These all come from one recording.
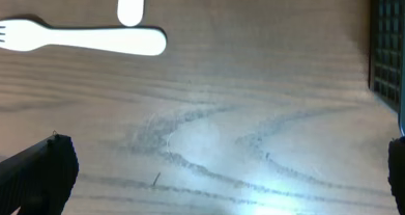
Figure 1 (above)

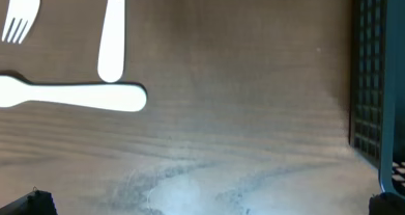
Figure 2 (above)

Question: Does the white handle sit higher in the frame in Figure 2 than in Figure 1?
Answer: no

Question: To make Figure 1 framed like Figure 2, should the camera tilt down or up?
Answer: up

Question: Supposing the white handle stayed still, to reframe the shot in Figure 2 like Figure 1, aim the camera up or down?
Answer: down

